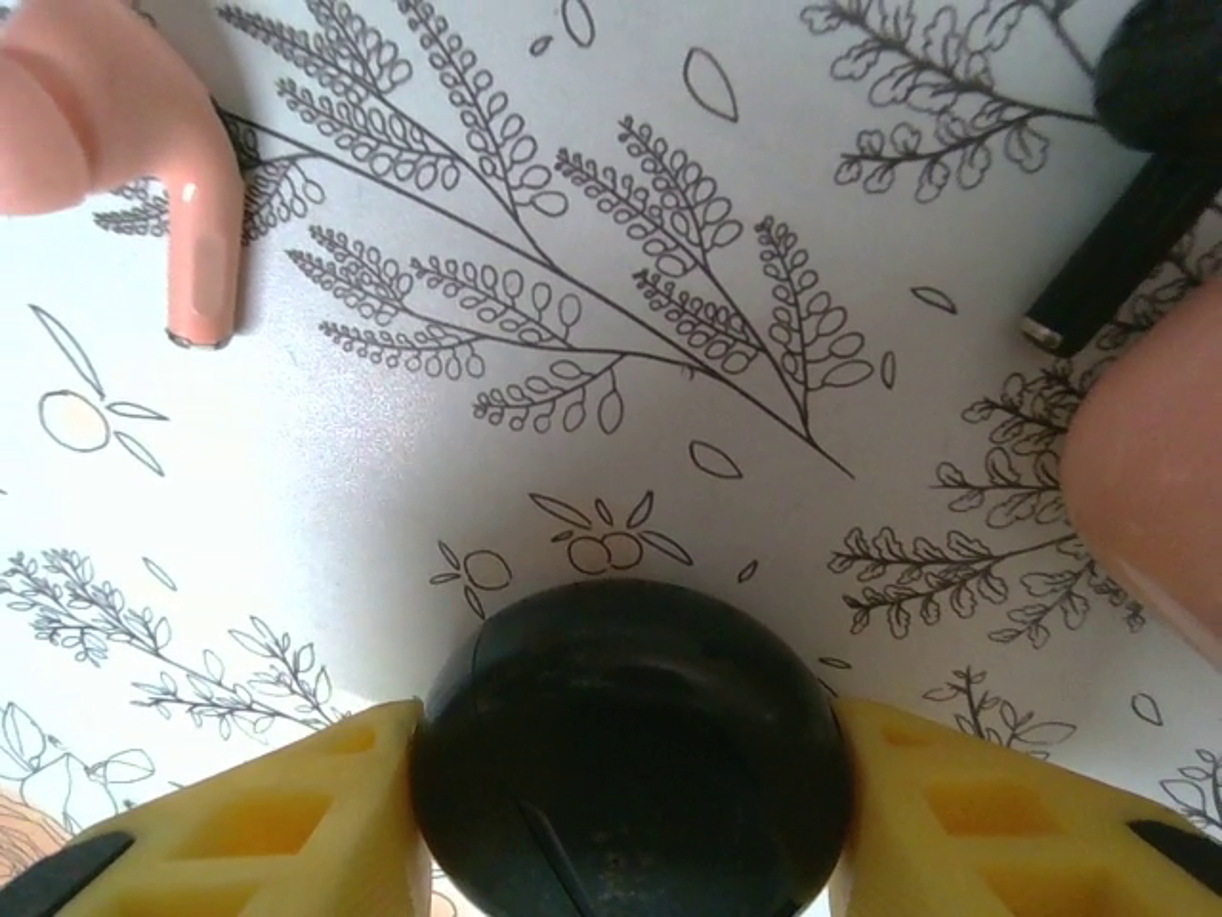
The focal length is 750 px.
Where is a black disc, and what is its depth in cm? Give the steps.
Pixel: (631, 784)
Edges: (413, 747), (848, 747)
Apparent size = 848 - 413 = 435 px
True size ≈ 4.7 cm
Distance = focal length × true size / apparent size = 750 × 4.7 / 435 = 8.1 cm
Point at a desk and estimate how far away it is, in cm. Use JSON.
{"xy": [573, 440], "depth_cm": 8.2}
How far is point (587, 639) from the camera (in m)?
0.077
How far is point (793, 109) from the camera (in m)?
0.067
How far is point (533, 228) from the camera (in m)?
0.074
